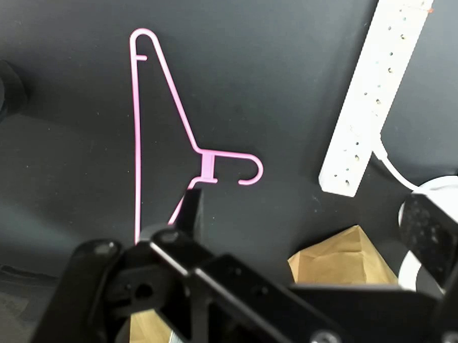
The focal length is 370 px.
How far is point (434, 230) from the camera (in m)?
0.135
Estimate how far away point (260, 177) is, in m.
0.587
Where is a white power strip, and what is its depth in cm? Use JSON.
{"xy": [402, 10], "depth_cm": 44.5}
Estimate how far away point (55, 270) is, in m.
0.704
